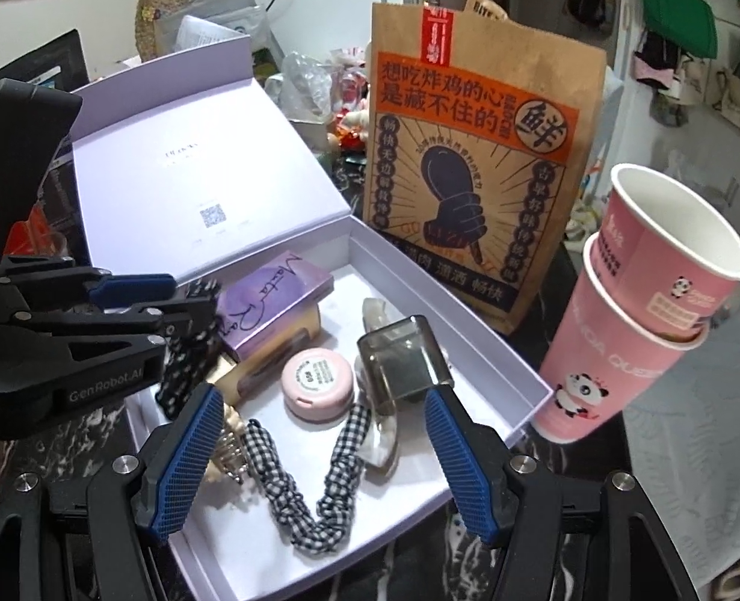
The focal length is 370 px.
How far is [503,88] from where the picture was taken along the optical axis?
0.184 meters

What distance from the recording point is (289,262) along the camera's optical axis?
0.271m

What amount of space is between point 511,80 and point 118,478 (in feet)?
0.812

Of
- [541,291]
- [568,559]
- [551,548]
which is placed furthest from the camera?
[541,291]

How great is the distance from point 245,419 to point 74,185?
0.323 meters

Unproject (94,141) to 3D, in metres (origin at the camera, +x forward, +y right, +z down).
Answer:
(0.275, -0.276, -0.164)

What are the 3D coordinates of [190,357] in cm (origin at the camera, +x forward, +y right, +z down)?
(20.7, -11.0, 3.6)

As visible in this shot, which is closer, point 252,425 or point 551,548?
point 551,548

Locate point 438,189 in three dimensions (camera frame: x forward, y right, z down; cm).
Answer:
(25.7, 5.1, -8.0)

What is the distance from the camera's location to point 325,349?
0.283 m

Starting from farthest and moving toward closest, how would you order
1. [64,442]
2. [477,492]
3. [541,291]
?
1. [541,291]
2. [64,442]
3. [477,492]

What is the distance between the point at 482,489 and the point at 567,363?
0.145 metres

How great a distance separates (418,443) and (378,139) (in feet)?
0.706

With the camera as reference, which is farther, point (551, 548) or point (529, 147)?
point (529, 147)

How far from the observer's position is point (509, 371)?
224 millimetres

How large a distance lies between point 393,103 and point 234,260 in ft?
0.549

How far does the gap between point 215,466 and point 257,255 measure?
16.4 centimetres

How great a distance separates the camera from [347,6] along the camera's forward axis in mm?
712

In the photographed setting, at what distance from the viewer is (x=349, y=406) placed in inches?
9.73

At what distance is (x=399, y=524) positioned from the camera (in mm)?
156

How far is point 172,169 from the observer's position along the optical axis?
0.285 m

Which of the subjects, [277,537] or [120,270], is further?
[120,270]

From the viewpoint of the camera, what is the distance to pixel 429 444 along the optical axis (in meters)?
0.232
